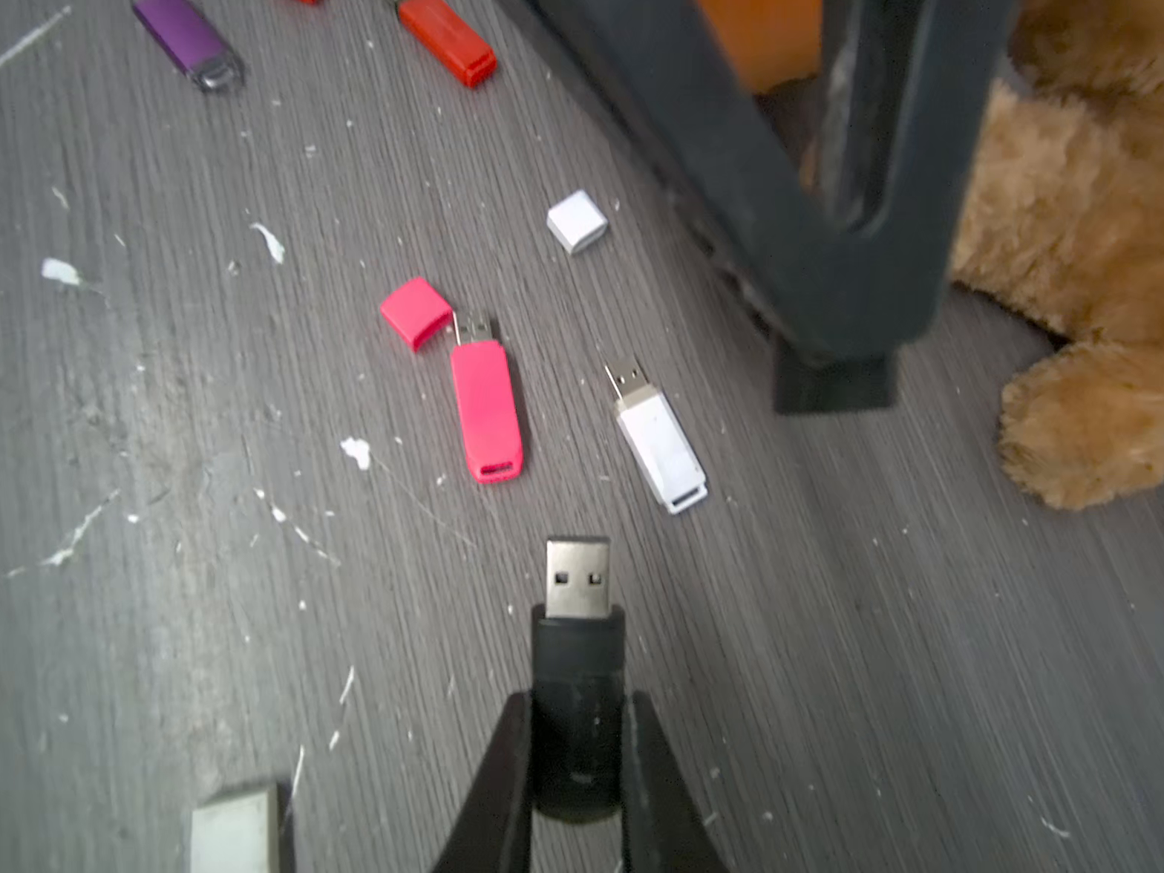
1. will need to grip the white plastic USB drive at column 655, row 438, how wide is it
1.9 cm
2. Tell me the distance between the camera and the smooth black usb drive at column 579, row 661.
8.6 cm
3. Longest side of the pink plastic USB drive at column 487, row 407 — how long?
5.5 cm
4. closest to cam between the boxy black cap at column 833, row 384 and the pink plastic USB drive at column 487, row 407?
the boxy black cap
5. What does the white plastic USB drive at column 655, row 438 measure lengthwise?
5.4 cm
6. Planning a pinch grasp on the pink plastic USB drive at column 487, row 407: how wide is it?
1.8 cm
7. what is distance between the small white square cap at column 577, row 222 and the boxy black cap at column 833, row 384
14.3 cm
